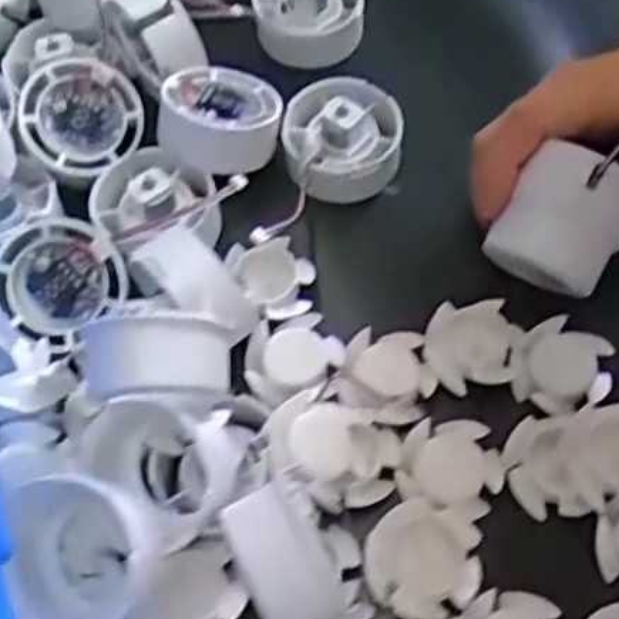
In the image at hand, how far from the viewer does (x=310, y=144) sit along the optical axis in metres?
0.42

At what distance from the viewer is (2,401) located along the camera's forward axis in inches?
12.97

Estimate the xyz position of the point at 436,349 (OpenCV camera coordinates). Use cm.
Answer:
(5.3, 1.7, 37.4)

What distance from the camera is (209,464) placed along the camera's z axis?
321mm

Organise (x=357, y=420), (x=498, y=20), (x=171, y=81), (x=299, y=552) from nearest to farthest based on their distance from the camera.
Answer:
(x=299, y=552) → (x=357, y=420) → (x=171, y=81) → (x=498, y=20)

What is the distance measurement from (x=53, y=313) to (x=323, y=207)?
13.0 cm

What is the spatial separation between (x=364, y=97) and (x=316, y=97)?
0.02 m

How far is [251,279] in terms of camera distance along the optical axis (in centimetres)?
39.1

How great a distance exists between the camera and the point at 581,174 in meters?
0.35

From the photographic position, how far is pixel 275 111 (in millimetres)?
412

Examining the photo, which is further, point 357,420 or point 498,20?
point 498,20

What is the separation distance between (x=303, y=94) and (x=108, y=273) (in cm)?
12.7

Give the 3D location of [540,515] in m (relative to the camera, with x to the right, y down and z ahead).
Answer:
(0.089, 0.080, 0.344)

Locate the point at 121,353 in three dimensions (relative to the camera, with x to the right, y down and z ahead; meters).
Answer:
(-0.062, 0.015, 0.301)

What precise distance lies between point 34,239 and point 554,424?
0.22 meters

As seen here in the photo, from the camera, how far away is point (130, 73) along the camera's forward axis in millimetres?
436

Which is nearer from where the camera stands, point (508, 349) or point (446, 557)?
point (446, 557)

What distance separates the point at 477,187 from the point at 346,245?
0.286 ft

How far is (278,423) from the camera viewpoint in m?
0.34

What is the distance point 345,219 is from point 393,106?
57 millimetres

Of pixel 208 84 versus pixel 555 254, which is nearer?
pixel 555 254

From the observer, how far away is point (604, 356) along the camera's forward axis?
0.36 metres

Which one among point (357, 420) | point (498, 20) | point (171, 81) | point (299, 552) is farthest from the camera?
point (498, 20)
